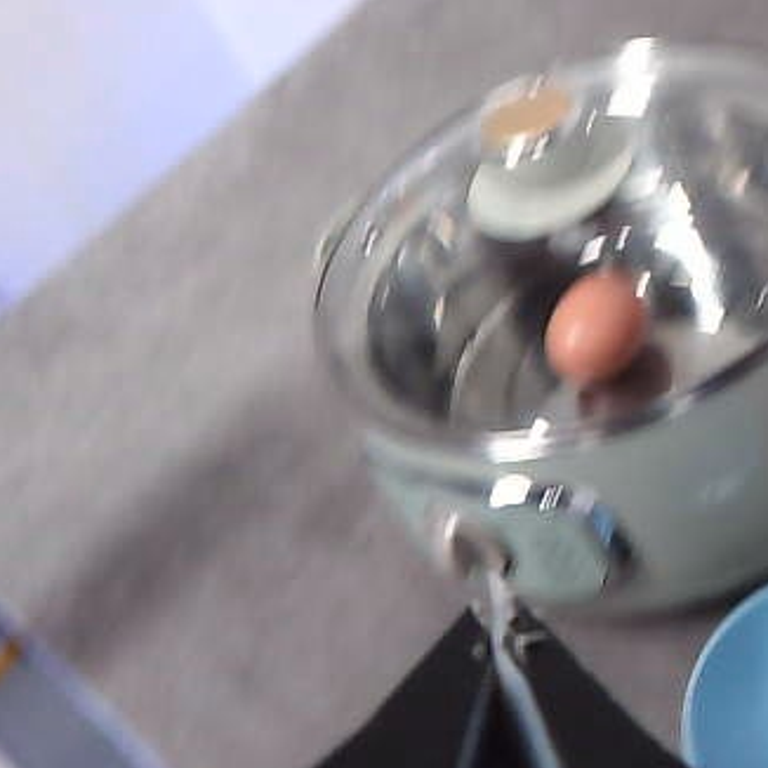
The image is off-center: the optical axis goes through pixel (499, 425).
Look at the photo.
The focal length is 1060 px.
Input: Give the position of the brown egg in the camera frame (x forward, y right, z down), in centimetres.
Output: (47.2, 4.5, -4.5)
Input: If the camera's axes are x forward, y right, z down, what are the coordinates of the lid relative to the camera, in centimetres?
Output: (49.5, 9.3, -11.6)
